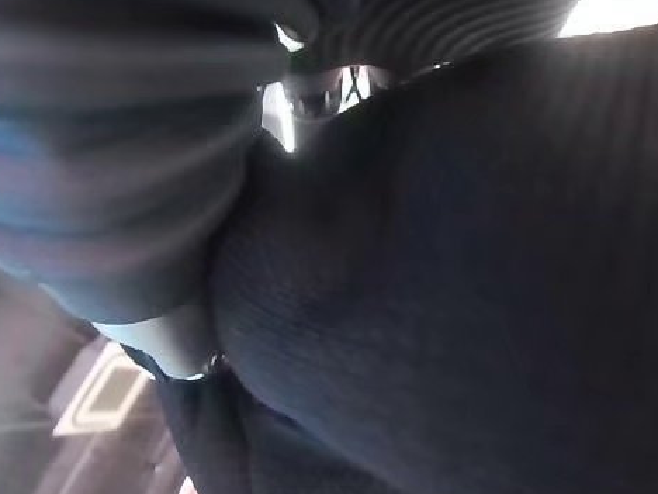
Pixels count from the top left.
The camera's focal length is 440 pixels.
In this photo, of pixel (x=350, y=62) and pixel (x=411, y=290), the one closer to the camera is pixel (x=411, y=290).
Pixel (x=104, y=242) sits 6 cm from the camera.
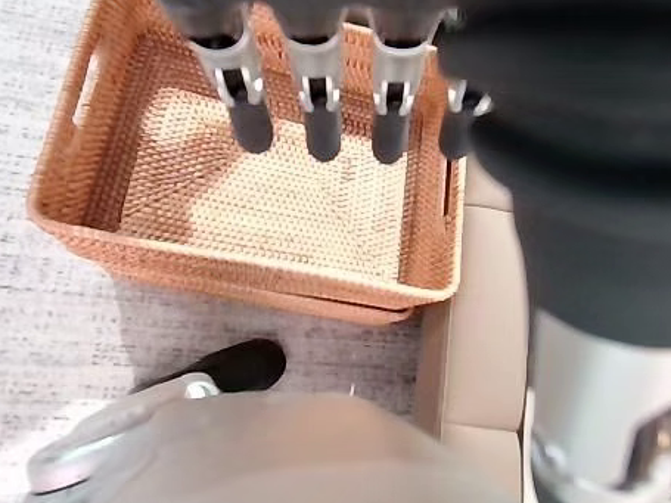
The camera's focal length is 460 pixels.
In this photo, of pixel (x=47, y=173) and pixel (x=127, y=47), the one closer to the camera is pixel (x=47, y=173).
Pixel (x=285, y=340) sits 61 cm from the camera.
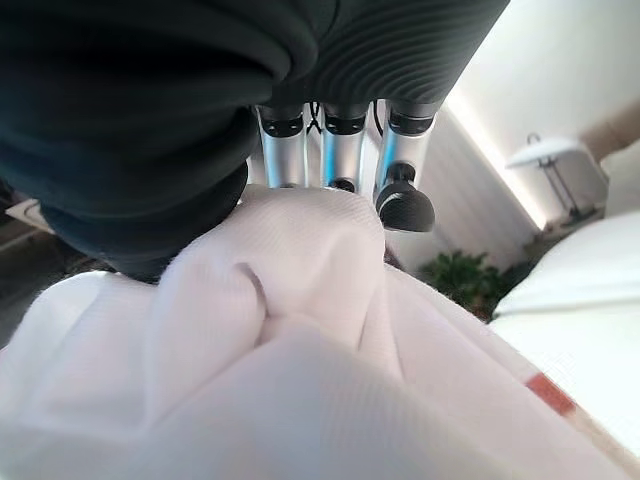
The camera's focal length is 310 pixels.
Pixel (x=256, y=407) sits 6 cm from the camera.
